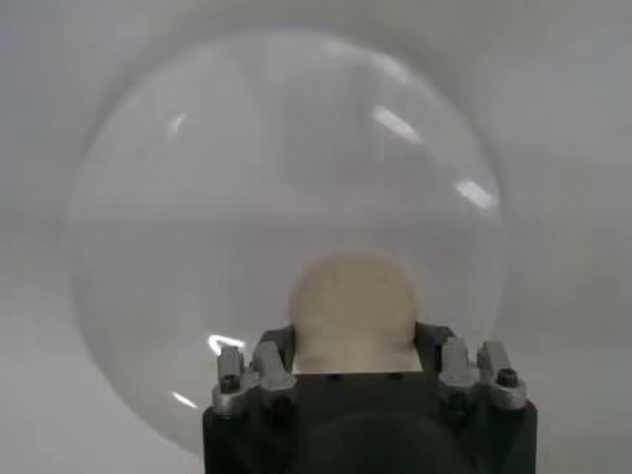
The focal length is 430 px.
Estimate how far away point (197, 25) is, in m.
0.332
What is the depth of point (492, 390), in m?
0.152
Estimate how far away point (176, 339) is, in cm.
31.6
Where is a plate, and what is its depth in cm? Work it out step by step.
Position in the image: (190, 219)
Endpoints: (75, 292), (479, 147)
Size in the image = sqrt((479 - 75)^2 + (292 - 147)^2) = 429 px
Physical size ≈ 31.8 cm
Depth = focal length * physical size / size in the image = 430 * 31.8 / 429 = 31.9 cm
